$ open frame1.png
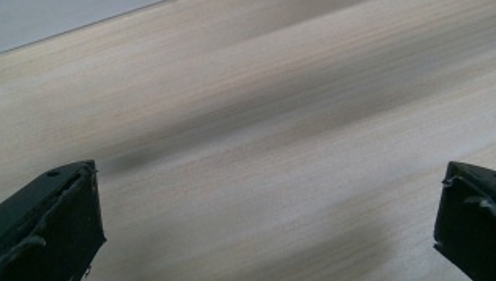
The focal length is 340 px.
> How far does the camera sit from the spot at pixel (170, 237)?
around 111 mm
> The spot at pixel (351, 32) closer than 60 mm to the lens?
no
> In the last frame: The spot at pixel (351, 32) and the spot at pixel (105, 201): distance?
around 110 mm
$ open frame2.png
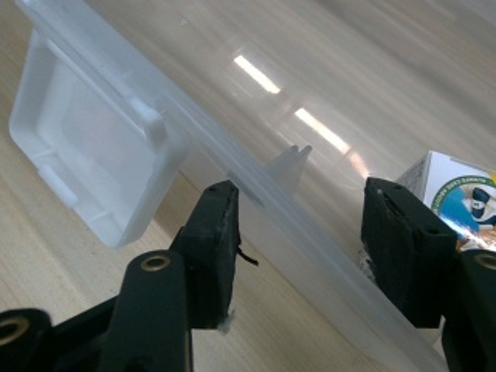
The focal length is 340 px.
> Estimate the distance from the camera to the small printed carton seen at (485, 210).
around 109 mm
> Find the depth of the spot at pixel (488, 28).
around 221 mm
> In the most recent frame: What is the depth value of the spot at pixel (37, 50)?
around 116 mm
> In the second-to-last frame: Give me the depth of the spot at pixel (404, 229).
around 114 mm
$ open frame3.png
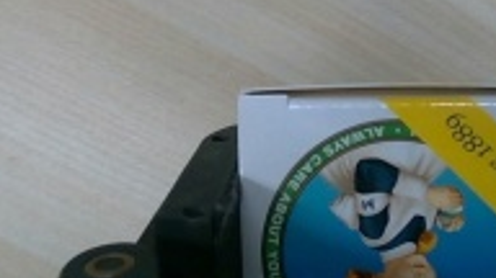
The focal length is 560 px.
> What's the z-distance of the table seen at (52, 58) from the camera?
around 179 mm
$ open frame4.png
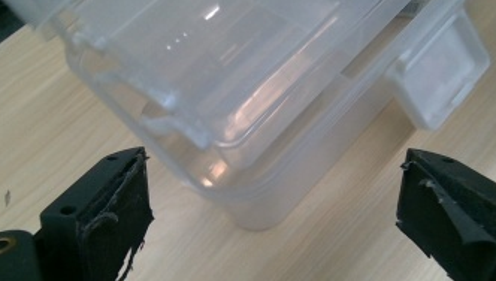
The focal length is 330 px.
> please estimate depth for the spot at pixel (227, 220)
around 253 mm
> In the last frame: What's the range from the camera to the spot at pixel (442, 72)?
around 202 mm
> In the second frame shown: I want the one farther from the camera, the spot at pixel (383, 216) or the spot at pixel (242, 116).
the spot at pixel (242, 116)
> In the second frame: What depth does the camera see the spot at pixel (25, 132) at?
around 135 mm
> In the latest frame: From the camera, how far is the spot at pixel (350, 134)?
around 262 mm
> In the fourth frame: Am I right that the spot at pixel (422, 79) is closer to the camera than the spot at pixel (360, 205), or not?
yes
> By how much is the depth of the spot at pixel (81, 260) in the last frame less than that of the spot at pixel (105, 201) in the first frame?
48 mm
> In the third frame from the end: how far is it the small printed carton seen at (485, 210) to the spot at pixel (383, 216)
around 51 mm
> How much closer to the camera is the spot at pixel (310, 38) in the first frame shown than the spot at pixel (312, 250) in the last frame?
100 mm
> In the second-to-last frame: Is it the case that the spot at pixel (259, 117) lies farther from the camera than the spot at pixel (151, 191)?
no
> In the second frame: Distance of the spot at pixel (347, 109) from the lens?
around 202 mm
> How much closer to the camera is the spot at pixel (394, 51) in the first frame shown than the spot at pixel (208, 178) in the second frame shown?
49 mm
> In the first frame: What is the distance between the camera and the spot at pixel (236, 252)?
around 110 mm
